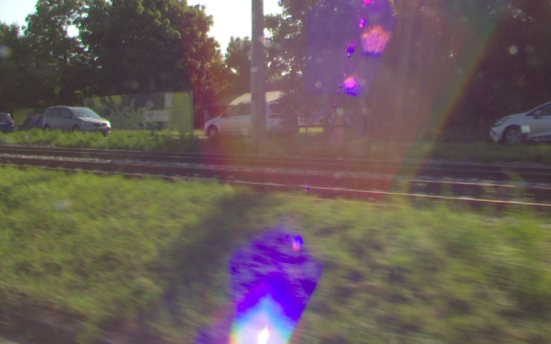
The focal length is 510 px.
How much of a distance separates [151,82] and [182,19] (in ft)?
27.6

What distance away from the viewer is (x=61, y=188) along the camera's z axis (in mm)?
6444

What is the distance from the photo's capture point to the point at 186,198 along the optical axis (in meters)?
5.44

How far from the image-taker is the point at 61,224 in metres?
5.39

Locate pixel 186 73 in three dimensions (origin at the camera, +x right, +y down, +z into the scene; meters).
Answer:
(-9.99, -10.70, 58.47)

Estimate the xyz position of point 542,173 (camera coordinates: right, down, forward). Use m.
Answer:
(4.82, 0.03, 8.93)

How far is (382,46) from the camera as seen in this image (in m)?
20.0

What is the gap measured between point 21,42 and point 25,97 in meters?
5.10

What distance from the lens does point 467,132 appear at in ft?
60.9

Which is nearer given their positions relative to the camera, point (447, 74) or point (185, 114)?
point (447, 74)

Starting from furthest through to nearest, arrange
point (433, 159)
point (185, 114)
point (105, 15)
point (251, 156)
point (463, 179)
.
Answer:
point (105, 15)
point (185, 114)
point (251, 156)
point (433, 159)
point (463, 179)

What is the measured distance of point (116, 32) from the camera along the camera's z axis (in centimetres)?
5172

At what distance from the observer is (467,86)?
17951mm

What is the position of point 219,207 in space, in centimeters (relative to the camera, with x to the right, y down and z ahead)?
(-52, 32, 504)

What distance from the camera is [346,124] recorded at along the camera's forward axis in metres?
21.3

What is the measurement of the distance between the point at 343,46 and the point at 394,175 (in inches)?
527

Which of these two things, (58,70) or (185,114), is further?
(58,70)

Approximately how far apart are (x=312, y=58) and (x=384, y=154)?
602 inches

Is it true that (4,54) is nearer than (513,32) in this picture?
No

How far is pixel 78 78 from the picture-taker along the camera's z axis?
5084 centimetres

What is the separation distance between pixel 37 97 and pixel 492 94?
45150 millimetres

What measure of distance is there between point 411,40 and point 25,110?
138 feet

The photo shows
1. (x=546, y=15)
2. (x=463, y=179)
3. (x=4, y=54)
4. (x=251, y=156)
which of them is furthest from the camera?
(x=4, y=54)
